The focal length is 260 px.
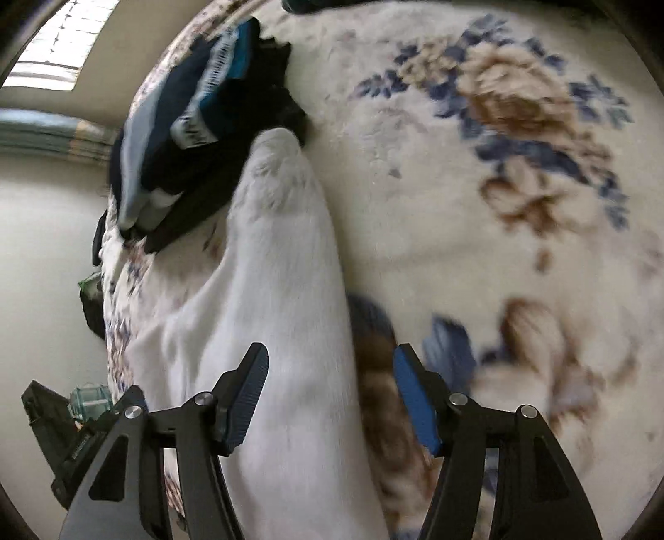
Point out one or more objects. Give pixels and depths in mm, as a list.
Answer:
- blanket (499, 187): 135 mm

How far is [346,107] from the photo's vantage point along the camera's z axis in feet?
0.63

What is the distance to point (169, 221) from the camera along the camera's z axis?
286 millimetres

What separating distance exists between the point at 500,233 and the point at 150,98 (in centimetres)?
42.1

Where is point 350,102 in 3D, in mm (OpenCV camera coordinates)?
(22, -160, 191)

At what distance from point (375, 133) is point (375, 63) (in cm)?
9.0

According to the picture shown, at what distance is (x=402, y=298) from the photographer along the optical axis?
17.1cm

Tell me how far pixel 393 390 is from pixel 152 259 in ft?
1.39

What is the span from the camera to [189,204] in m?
0.26

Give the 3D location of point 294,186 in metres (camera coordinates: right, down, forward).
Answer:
(-0.025, -0.069, 0.183)

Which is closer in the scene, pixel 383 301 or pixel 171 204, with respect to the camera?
pixel 383 301

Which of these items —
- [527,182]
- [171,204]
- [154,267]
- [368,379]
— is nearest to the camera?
[527,182]

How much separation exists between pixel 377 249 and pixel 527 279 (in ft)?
0.36

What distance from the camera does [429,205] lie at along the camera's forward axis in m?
0.16

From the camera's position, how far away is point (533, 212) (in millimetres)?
123

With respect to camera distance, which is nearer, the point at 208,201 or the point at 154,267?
the point at 208,201

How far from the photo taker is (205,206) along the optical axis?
26.4 cm

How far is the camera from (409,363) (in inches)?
3.73
